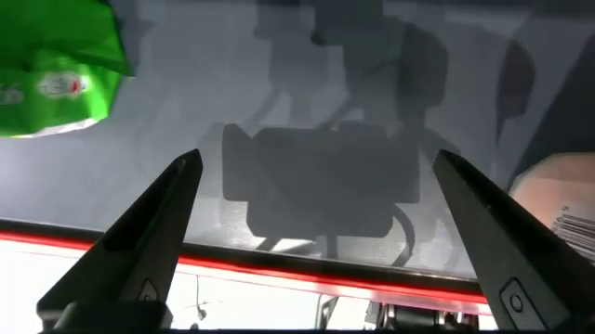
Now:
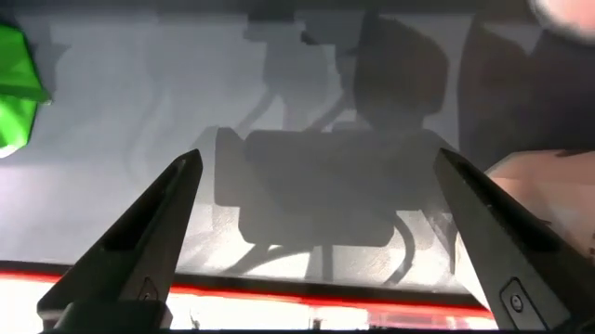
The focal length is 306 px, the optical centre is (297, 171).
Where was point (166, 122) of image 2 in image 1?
[247, 103]
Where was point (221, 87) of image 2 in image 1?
[305, 72]
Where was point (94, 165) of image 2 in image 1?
[171, 142]
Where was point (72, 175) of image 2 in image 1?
[148, 150]
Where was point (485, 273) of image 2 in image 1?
on the gripper
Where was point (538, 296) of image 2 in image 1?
on the gripper
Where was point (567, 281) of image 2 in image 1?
on the gripper
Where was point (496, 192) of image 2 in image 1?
on the gripper
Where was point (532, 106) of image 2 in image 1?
out of view
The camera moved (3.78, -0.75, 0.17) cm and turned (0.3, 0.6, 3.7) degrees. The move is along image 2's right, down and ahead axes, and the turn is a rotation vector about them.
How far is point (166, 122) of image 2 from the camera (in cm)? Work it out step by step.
Same point in image 1: (247, 103)
Lens distortion: small
With the camera's turn undone = (247, 103) rotated by (-0.3, -0.6, -3.7) degrees = (240, 108)
Disparity in x = 240 - 166 = 74 px
Pixels from centre = 240 - 297 = -57 px
Depth = (focal length × move right - pixels from centre × move ahead) / disparity = (306 × 3.78 - (-57) × 0.17) / 74 = (1156.68 - (-9.69)) / 74 = 1166.37 / 74 = 15.8 cm
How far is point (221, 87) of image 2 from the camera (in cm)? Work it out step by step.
Same point in image 1: (305, 72)
Lens distortion: small
With the camera's turn undone = (305, 72) rotated by (-0.3, -0.6, -3.7) degrees = (295, 74)
Disparity in x = 295 - 221 = 74 px
Pixels from centre = 295 - 297 = -2 px
Depth = (focal length × move right - pixels from centre × move ahead) / disparity = (306 × 3.78 - (-2) × 0.17) / 74 = (1156.68 - (-0.34)) / 74 = 1157.02 / 74 = 15.6 cm
